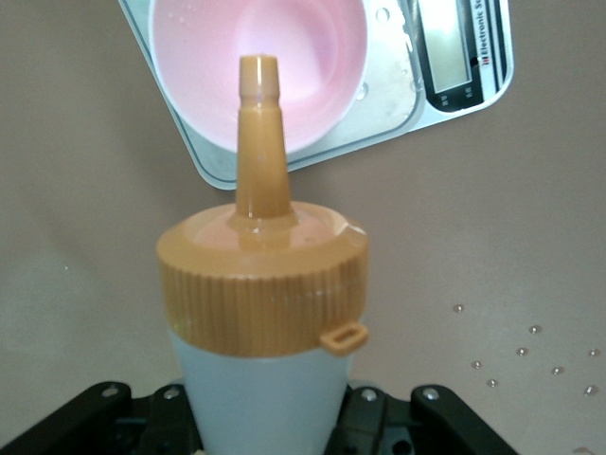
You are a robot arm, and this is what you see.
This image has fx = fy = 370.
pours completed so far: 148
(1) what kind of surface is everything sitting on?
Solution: It's a plain, smooth grey-brown surface with some droplets on it.
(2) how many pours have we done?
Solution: We've done 148 pours so far.
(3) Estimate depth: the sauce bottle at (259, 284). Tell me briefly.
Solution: Close to 2.7 inches.
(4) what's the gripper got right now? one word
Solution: bottle
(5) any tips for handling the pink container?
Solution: keep it level, avoid tipping it
